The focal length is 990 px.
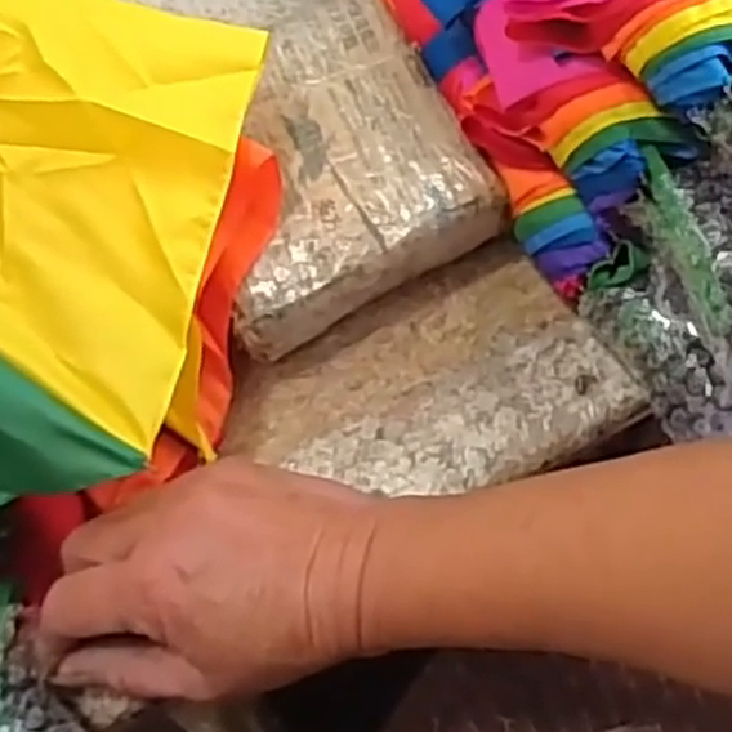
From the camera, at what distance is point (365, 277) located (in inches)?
15.85

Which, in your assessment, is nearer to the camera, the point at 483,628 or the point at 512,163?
the point at 483,628

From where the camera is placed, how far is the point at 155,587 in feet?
1.148

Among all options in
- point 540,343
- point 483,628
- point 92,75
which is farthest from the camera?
point 540,343

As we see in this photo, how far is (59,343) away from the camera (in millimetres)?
373

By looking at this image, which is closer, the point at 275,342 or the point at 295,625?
the point at 295,625

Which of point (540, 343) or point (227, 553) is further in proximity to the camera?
point (540, 343)

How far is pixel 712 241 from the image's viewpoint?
329 millimetres

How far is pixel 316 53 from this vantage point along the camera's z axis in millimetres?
431

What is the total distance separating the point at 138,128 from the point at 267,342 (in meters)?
0.098

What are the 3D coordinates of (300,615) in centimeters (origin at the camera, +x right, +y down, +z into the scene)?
(-2.0, 8.2, 35.5)

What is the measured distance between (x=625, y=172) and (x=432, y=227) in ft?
0.293

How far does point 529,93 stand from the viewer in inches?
14.39

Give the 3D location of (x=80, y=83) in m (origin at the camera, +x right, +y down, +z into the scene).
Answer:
(-0.107, -0.107, 0.376)

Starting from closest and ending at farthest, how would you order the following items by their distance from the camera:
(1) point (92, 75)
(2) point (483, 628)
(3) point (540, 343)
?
(2) point (483, 628) < (1) point (92, 75) < (3) point (540, 343)

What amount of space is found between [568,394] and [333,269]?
0.112 m

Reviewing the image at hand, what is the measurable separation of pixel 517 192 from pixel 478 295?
5.5 cm

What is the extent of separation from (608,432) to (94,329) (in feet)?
0.675

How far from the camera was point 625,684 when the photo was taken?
424 mm

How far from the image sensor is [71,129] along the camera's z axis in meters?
0.384

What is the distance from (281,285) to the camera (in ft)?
1.315

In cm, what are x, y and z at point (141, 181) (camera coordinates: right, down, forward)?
(-8.4, -7.0, 37.8)

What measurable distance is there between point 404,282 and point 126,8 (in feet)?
0.515
